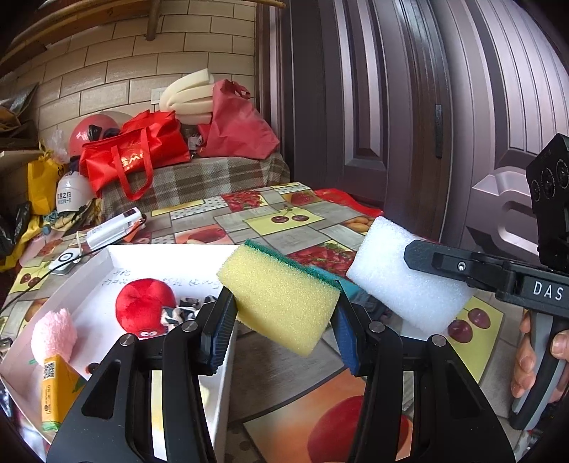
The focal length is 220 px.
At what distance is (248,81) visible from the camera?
99.4cm

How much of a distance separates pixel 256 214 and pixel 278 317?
0.450 meters

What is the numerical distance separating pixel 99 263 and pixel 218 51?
1.175m

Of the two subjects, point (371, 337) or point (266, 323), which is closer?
point (371, 337)

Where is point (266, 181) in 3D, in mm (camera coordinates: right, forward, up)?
(-55, 811, 193)

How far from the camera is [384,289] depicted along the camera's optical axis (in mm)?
135

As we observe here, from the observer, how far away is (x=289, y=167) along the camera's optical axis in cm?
92.0

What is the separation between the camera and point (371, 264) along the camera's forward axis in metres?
0.140

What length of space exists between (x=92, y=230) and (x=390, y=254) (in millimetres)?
549

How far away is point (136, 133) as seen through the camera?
22.37 inches

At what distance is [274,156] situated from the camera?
804 mm

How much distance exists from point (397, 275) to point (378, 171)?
731 mm

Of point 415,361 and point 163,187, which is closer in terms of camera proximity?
point 415,361

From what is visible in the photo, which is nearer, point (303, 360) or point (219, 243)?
point (303, 360)

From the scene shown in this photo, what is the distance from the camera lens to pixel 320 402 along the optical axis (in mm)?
132

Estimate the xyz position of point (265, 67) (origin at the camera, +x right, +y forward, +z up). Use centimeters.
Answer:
(-7.3, 82.6, 79.0)

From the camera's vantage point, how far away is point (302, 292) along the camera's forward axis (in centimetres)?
9.3

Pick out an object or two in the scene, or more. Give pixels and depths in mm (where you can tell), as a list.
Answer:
- yellow carton [57,388]
- black-and-white patterned cloth [189,312]: 176 mm
- yellow sponge [279,297]: 90 mm
- white box [117,255]: 293 mm
- red plush toy [144,308]: 165 mm
- table [270,363]: 171 mm
